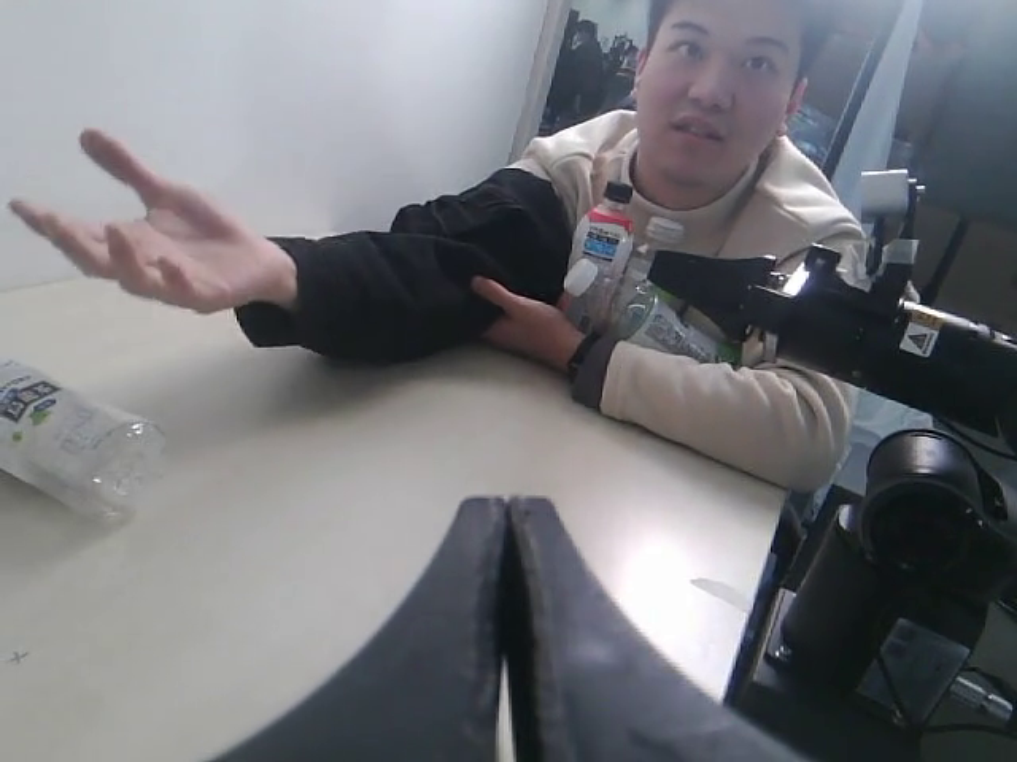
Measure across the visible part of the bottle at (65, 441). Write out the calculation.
True size ≈ 5.7 cm
Edge pixels: (43, 490), (84, 401)
Apparent size = √((84 - 43)² + (490 - 401)²) = 98 px
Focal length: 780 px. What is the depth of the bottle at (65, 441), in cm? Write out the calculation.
Depth = focal length · true size / apparent size = 780 · 5.7 / 98 = 45.4 cm
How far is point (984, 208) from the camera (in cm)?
340.9
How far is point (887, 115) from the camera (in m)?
1.823
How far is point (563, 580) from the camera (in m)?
0.090
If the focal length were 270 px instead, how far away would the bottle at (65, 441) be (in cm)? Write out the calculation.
Depth = focal length · true size / apparent size = 270 · 5.7 / 98 = 15.7 cm
